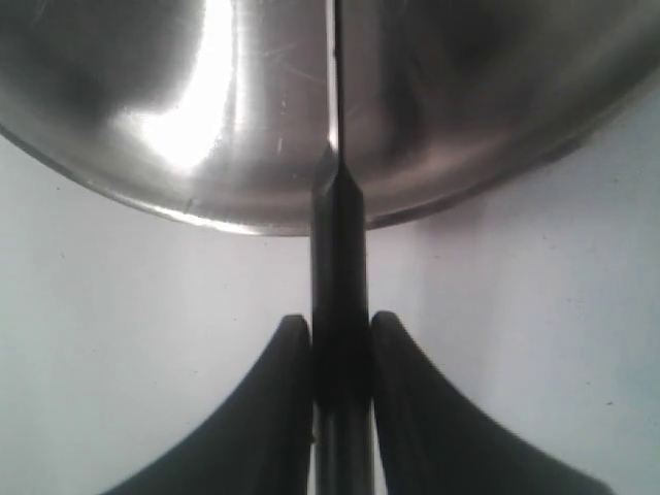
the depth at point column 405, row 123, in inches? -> 5.5 in.
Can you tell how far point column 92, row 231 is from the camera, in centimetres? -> 19.2 cm.
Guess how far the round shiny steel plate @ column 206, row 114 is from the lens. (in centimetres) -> 14.9 cm.
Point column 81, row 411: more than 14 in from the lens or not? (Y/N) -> N.
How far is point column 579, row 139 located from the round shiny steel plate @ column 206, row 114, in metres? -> 0.102 m.
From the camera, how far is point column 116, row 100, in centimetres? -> 15.3 cm.
